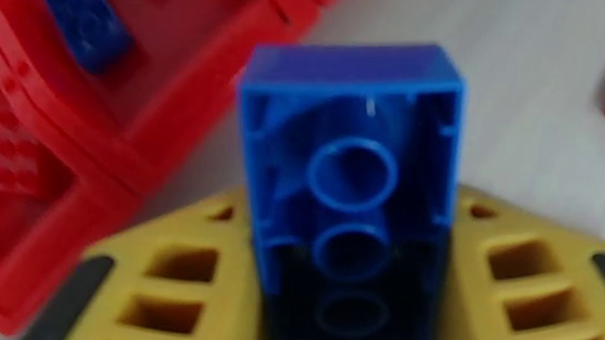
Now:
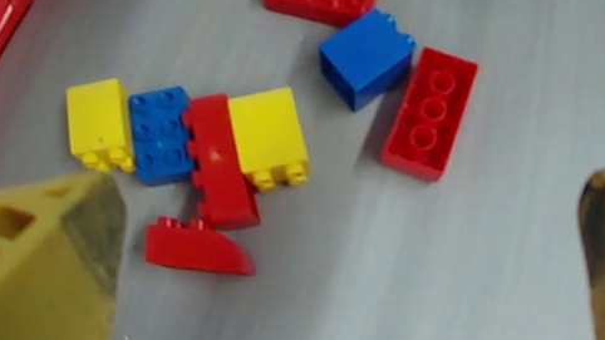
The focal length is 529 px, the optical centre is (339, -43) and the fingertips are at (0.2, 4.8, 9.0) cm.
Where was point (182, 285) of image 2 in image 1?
out of view
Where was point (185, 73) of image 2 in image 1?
[502, 174]
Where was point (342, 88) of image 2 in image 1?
out of view
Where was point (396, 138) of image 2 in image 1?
out of view
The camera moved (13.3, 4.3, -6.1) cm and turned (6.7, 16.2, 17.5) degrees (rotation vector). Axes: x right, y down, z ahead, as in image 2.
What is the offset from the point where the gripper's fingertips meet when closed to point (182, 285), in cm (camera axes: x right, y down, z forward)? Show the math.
In image 1: out of view, so can't triangulate
Depth by eye ≈ 21.4 cm
Right of the camera ≈ -7.9 cm
Down from the camera ≈ 16.5 cm
Offset = (right, down, depth) − fingertips = (-7.9, 16.5, 21.4) − (0.2, 4.8, 9.0) = (-8.1, 11.7, 12.4) cm
If I closed now, would that point be between the fingertips? no
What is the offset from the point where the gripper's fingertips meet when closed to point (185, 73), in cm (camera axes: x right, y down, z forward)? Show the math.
In image 1: (502, 174)
Lens distortion: too large to triangulate
Depth by eye ≈ 28.8 cm
Right of the camera ≈ -8.9 cm
Down from the camera ≈ 6.7 cm
Offset = (right, down, depth) − fingertips = (-8.9, 6.7, 28.8) − (0.2, 4.8, 9.0) = (-9.1, 1.9, 19.8) cm
If I closed now, would that point be between the fingertips? no
